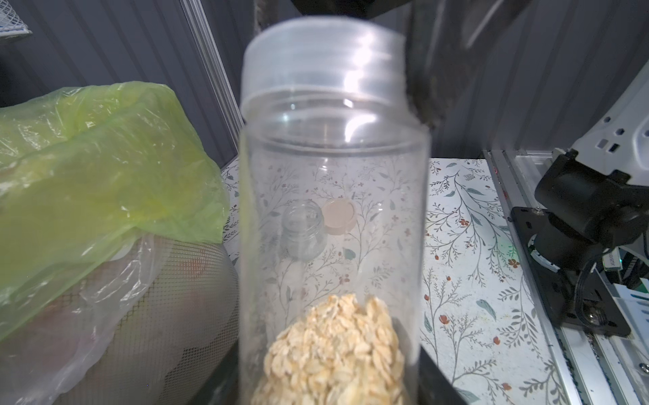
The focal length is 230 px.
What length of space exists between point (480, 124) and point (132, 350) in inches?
27.80

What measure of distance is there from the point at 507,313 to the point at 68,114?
56.8cm

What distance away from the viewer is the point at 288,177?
0.060 metres

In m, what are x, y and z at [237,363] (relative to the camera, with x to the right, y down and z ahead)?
(-0.026, 0.046, 0.069)

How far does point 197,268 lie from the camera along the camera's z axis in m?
0.230

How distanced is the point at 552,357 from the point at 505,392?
0.071 metres

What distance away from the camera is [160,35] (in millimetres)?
534

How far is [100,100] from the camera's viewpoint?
0.247m

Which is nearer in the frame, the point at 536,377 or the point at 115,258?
the point at 115,258

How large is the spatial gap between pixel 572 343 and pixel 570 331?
0.014m

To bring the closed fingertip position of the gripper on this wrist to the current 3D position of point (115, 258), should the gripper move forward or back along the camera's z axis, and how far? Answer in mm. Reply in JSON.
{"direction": "forward", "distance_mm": 50}

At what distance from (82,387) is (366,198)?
256mm

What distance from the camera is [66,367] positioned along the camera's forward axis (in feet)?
0.470

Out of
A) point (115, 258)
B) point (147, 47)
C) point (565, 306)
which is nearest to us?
point (115, 258)

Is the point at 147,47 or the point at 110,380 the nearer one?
the point at 110,380

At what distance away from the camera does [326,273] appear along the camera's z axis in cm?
6.0

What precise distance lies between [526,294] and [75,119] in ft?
1.931

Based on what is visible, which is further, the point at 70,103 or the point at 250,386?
the point at 70,103

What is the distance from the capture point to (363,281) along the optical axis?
61 mm

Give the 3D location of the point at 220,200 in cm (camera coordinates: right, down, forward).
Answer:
(-10.9, -0.2, 24.0)

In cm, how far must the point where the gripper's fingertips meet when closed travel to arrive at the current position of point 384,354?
4.4

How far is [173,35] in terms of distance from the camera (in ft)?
1.848

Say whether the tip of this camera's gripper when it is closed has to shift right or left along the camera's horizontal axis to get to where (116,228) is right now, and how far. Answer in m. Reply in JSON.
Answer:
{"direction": "left", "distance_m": 0.127}

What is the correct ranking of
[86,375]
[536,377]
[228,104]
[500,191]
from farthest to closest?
[228,104], [500,191], [536,377], [86,375]

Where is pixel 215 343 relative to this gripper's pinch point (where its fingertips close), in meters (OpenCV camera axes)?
(-0.138, 0.118, 0.192)

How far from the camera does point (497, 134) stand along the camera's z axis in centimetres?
54.9

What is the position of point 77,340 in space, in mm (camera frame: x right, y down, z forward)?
(-156, 82, 143)
